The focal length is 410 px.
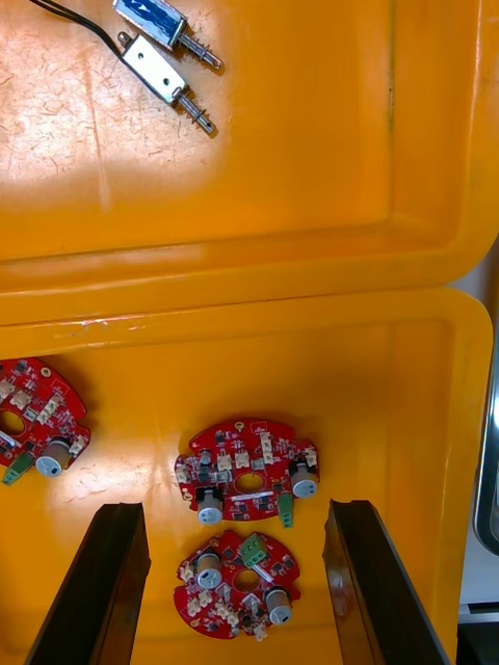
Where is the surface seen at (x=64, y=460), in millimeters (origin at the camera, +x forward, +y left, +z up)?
(244, 105, -83)

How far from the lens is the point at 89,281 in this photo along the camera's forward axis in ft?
0.565

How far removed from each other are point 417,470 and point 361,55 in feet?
0.727

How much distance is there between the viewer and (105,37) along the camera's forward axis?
0.194 m

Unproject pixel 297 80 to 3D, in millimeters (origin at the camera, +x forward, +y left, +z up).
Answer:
(203, -29, 121)

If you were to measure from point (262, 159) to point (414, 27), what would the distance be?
0.288ft

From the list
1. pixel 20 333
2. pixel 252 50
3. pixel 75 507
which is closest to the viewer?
pixel 20 333

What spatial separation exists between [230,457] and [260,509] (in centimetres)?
5.5

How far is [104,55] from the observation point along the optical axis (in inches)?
7.78

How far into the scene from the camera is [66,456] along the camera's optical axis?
24.6 cm

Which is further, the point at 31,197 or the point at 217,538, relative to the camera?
the point at 217,538

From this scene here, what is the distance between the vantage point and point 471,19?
5.68 inches

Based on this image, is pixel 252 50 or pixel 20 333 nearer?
pixel 20 333

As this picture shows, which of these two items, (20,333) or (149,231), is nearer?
(20,333)

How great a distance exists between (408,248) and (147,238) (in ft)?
0.440

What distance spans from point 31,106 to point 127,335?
13.1cm

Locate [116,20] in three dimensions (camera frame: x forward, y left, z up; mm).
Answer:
(193, 59, 144)

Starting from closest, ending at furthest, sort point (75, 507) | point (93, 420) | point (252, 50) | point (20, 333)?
point (20, 333)
point (252, 50)
point (93, 420)
point (75, 507)

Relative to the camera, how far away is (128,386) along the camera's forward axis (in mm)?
251

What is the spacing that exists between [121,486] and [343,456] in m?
0.151

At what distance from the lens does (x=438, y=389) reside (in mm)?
197

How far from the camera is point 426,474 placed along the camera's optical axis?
0.717 ft

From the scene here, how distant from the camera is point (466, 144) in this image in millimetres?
155
